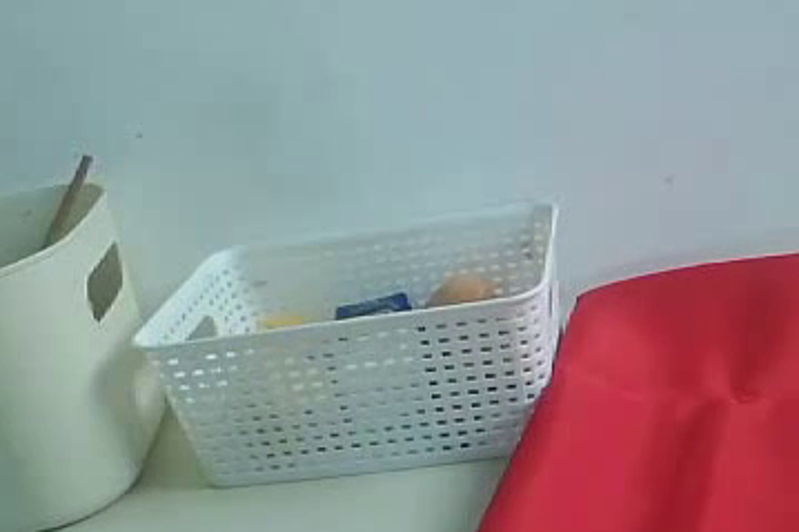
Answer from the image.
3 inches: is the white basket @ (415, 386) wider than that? yes
